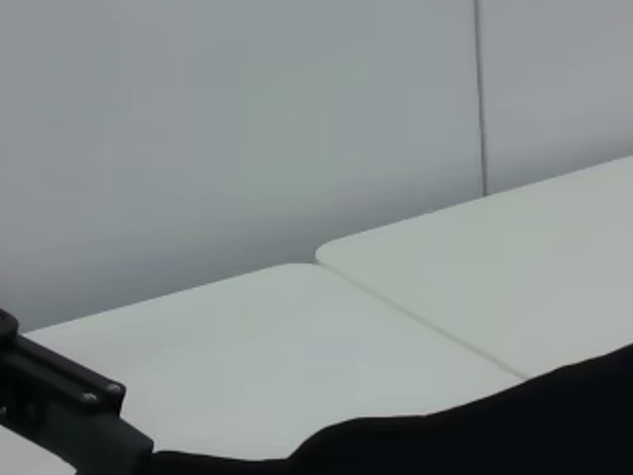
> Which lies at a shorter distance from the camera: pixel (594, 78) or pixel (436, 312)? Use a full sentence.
Pixel (594, 78) and pixel (436, 312) differ in depth, and the closer of them is pixel (436, 312).
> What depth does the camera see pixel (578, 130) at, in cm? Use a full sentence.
Pixel (578, 130) lies at roughly 100.5 centimeters from the camera.
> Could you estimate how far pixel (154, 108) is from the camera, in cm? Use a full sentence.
Pixel (154, 108) lies at roughly 84.7 centimeters from the camera.
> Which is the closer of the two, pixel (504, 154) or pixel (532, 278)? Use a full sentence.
Comparing pixel (504, 154) and pixel (532, 278), the smaller distance from the camera belongs to pixel (532, 278).
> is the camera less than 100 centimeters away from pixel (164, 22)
Yes
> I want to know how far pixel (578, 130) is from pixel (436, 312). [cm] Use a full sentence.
The distance of pixel (578, 130) from pixel (436, 312) is about 31.8 centimeters.
